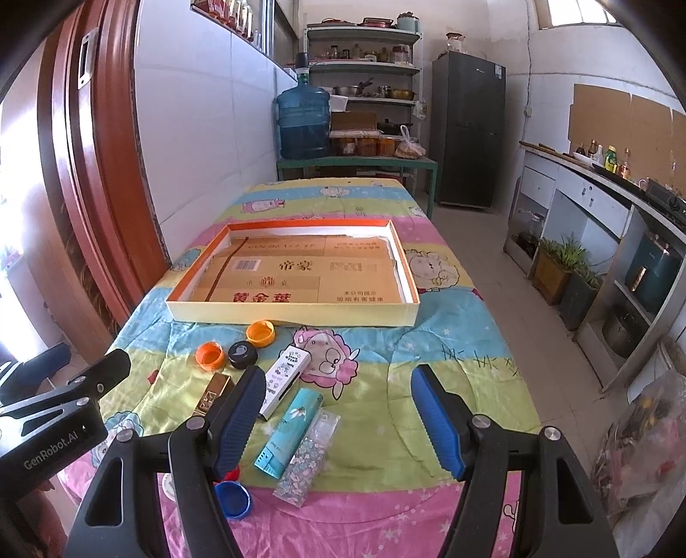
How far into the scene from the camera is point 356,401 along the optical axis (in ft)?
0.706

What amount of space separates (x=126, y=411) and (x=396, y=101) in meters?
2.466

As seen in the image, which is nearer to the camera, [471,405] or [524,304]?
[471,405]

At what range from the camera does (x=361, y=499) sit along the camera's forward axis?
14.8 centimetres

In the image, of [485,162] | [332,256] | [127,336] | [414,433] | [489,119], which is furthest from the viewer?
[485,162]

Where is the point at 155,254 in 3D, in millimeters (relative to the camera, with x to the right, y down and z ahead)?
(-319, -79, 368)

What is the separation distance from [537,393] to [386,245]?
83.8 centimetres

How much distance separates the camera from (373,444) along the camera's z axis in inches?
7.21

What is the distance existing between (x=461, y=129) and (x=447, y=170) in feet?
1.320

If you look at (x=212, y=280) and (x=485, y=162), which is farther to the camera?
(x=485, y=162)

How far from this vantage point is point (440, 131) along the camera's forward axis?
1782mm

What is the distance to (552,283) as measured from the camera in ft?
3.405

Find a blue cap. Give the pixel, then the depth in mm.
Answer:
[231, 498], 141 mm

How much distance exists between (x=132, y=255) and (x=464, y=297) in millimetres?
497

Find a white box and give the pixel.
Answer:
[284, 376]

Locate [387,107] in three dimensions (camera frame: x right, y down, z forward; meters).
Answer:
(0.436, -1.783, 1.929)

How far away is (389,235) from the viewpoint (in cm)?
43.6

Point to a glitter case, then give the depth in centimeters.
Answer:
(309, 455), 16.2 centimeters

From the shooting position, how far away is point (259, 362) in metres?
0.249

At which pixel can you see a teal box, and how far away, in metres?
[289,432], 0.184 metres

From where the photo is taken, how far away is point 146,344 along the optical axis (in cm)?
25.7
